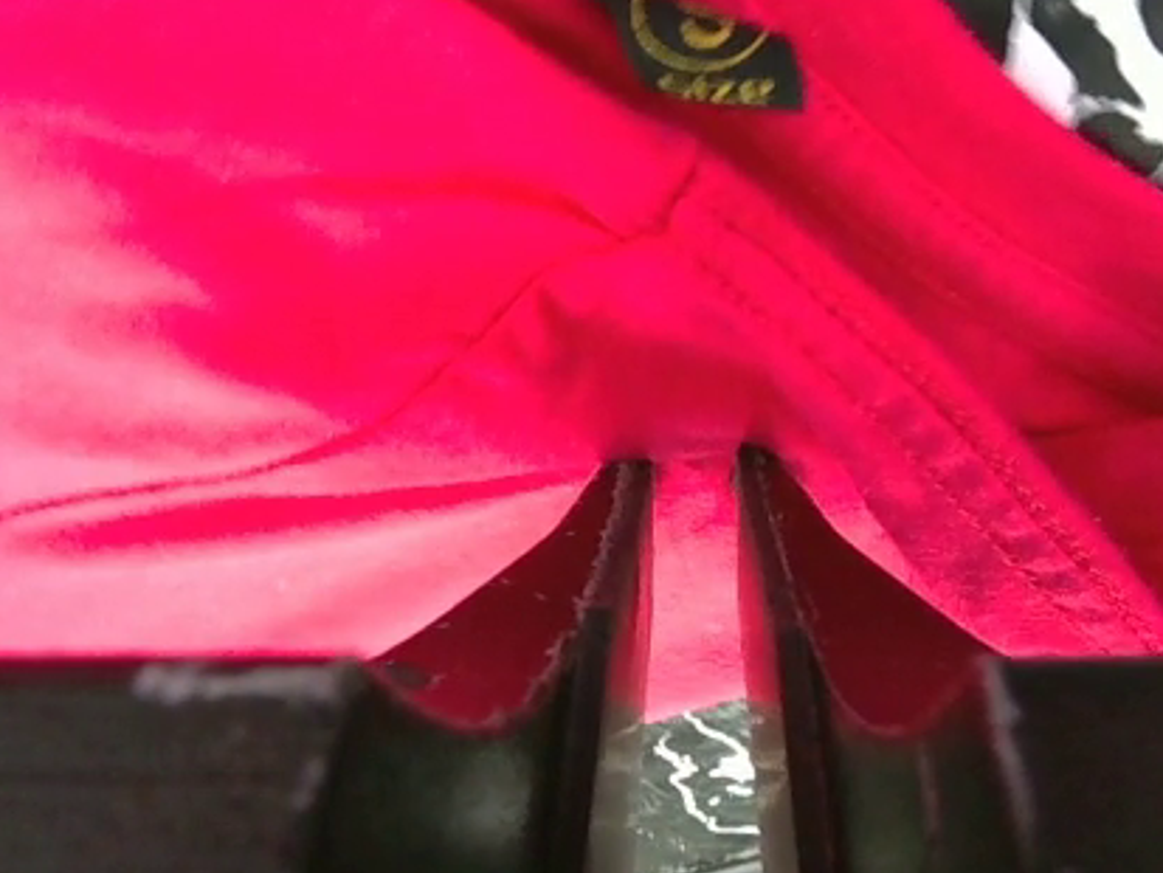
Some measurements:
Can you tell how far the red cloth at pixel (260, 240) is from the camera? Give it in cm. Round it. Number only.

13

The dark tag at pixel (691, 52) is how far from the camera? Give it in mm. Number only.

111

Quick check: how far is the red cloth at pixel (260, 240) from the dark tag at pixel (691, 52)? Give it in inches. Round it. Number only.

2

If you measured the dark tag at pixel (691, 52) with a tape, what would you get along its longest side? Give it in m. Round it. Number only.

0.02

